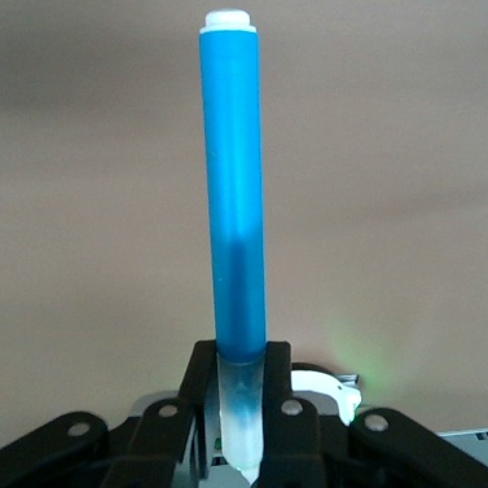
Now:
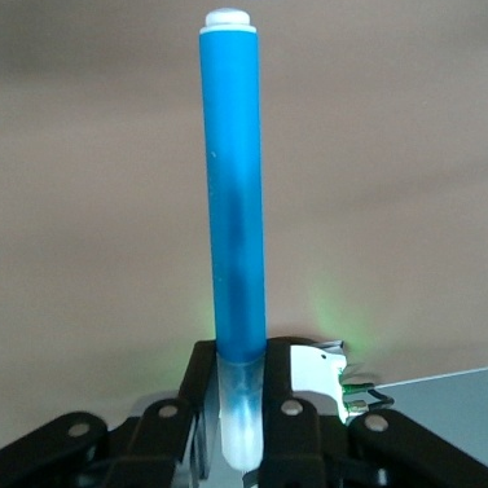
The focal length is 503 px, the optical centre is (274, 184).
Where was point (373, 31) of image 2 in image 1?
[419, 38]
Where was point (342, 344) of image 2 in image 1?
[357, 379]
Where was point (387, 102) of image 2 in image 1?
[425, 109]
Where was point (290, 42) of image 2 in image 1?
[348, 41]
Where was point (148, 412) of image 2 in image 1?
on the gripper
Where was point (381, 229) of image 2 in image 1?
[408, 244]
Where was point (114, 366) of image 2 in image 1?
[130, 380]
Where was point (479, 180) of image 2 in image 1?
out of view
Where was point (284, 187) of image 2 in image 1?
[324, 186]
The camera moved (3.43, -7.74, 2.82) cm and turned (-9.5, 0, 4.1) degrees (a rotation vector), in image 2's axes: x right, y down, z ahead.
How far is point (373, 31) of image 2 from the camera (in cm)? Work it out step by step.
Same point in image 1: (419, 38)
Lens distortion: small
Without the rotation = (419, 38) rotated by (9.5, 0, -4.1) degrees = (414, -69)
Parallax in y = -69 - 31 = -100 px
Pixels from centre = -69 - 184 = -253 px
Depth = (focal length * move down - pixels from centre * move ahead) / parallax = (503 * (-7.74) - (-253) * 2.82) / (-100) = (-3893.22 - (-713.46)) / (-100) = -3179.76 / (-100) = 31.8 cm
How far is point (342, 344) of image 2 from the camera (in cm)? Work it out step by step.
Same point in image 1: (357, 379)
Lens distortion: small
Without the rotation = (357, 379) rotated by (9.5, 0, -4.1) degrees = (363, 282)
Parallax in y = 282 - 344 = -62 px
Pixels from centre = 282 - 184 = 98 px
Depth = (focal length * move down - pixels from centre * move ahead) / parallax = (503 * (-7.74) - 98 * 2.82) / (-62) = (-3893.22 - 276.36) / (-62) = -4169.58 / (-62) = 67.3 cm
